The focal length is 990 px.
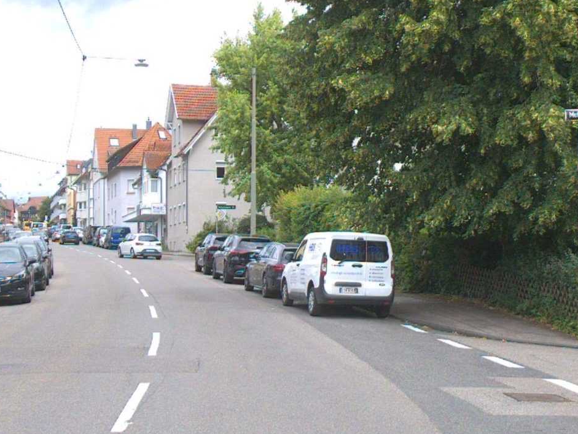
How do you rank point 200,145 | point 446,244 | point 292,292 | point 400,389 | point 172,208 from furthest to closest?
point 172,208
point 200,145
point 446,244
point 292,292
point 400,389

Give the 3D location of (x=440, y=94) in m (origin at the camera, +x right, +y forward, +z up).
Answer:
(3.23, 21.21, 2.49)

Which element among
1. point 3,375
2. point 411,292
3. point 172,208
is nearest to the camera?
point 3,375

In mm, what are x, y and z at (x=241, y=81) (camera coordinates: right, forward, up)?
(-2777, 58295, 7557)

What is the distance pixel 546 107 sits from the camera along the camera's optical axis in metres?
19.3

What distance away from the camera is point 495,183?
2081 centimetres

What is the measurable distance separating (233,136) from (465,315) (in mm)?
35203

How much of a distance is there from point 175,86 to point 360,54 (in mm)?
57731

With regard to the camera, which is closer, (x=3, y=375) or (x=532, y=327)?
(x=3, y=375)

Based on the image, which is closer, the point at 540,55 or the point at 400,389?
the point at 400,389

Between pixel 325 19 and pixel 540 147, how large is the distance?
6.33 meters

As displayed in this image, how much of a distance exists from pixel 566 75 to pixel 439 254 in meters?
5.84

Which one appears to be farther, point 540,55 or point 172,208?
point 172,208

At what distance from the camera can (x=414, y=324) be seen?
68.6 ft

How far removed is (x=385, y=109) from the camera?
72.2 ft

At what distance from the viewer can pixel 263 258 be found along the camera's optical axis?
2847 cm

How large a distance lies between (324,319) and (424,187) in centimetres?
351

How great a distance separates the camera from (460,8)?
20803mm

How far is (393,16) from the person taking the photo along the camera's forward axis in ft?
71.3

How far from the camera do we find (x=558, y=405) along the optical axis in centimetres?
1002

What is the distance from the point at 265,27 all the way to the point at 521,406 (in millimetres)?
49789

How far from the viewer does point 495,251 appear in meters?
25.1

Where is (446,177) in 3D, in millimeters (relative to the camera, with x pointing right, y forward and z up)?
(3429, 21675, 822)
